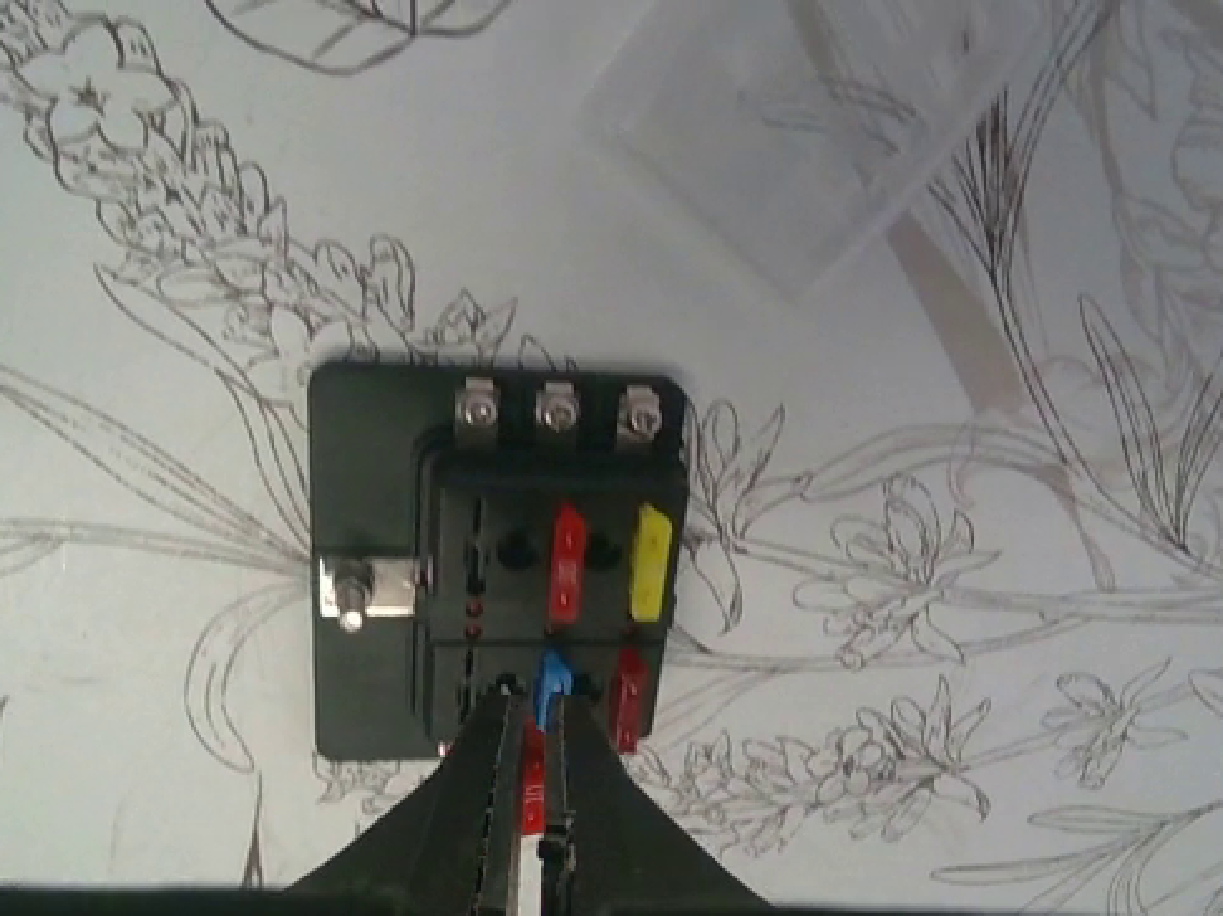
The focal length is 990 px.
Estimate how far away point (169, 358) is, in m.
0.17
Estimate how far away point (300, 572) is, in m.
0.20
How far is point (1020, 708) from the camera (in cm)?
24.2
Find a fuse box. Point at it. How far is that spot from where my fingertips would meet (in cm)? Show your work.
Where the fingertips would meet: at (506, 719), depth ≈ 14.9 cm
Fuse box: at (499, 512), depth ≈ 17.4 cm
Ahead = object depth - fingertip depth = 17.4 - 14.9 = 2.5 cm
Right of the fingertips ≈ -0.2 cm
Down from the fingertips ≈ -3.3 cm
Distance = √(ahead² + right² + down²) = √(2.5² + (-0.2)² + (-3.3)²) = 4.1 cm
